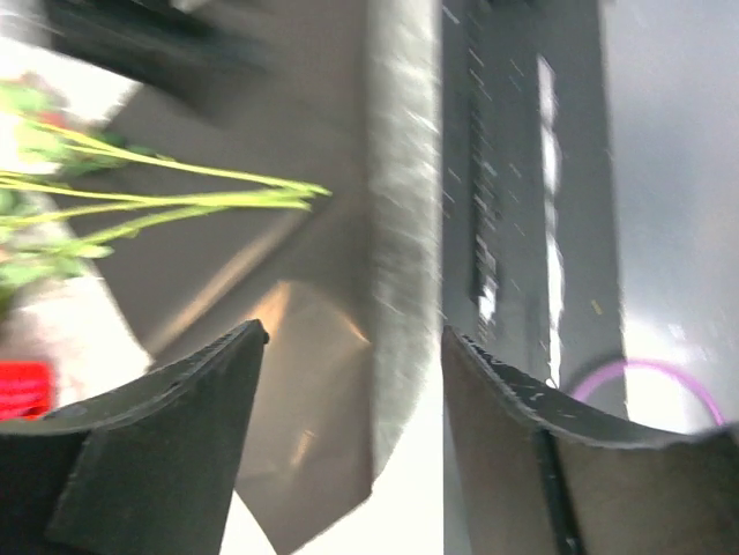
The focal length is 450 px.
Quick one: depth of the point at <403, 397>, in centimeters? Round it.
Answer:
42 cm
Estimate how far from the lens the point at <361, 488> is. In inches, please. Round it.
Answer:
17 in
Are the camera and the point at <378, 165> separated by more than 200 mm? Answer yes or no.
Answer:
yes
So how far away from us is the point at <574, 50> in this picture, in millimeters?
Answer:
412 mm
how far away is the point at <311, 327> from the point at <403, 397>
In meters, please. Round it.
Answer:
0.11 m
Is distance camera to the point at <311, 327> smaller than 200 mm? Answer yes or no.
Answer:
no
